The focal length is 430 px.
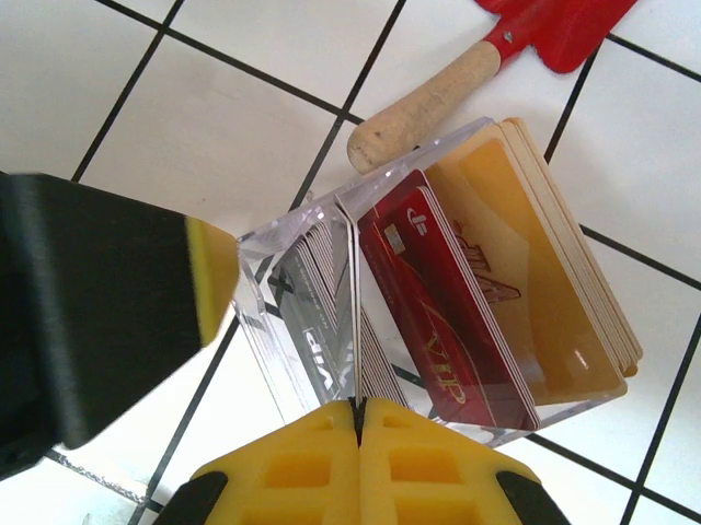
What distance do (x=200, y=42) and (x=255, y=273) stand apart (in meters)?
0.120

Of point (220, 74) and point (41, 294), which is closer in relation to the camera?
point (41, 294)

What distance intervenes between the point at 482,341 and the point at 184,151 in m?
0.161

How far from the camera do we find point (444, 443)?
0.233 feet

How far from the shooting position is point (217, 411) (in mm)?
195

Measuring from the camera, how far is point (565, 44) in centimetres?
21.1

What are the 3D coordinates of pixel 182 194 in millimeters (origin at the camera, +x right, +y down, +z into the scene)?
(-80, -35, 205)

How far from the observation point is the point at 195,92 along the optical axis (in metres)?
0.210

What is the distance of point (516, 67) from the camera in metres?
0.217

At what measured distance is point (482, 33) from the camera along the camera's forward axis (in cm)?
21.8

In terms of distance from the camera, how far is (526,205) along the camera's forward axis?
13.3 cm

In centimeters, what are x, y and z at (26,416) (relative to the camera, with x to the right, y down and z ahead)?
(-6.9, 3.2, 9.1)

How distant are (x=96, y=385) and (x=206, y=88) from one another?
0.537 ft

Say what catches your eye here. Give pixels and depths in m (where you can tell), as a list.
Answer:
- credit cards (449, 294): 0.145 m
- clear box (268, 287)

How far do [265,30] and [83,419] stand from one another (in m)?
0.195

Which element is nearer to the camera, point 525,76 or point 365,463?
point 365,463

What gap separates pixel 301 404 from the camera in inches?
7.67

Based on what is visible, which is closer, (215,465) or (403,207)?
(215,465)
